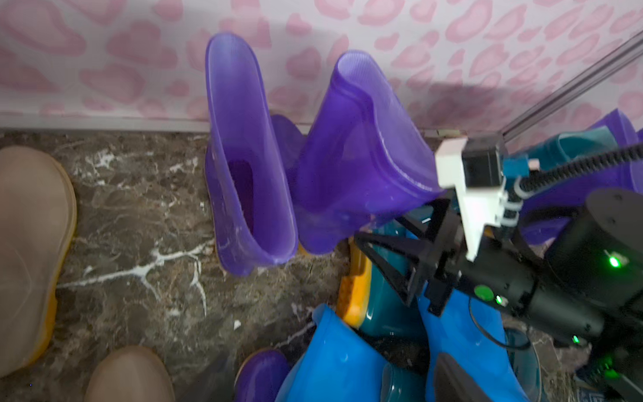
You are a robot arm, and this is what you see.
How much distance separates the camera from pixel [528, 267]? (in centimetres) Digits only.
24

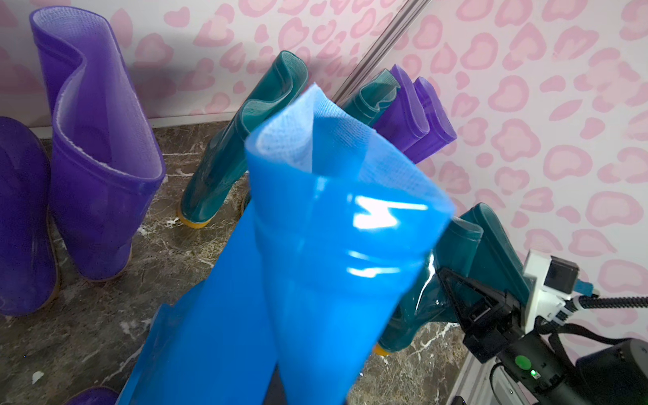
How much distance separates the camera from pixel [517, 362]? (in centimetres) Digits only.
35

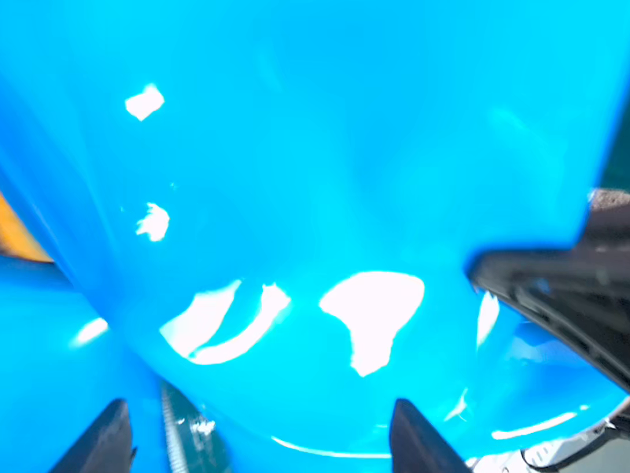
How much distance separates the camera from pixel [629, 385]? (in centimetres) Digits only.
15

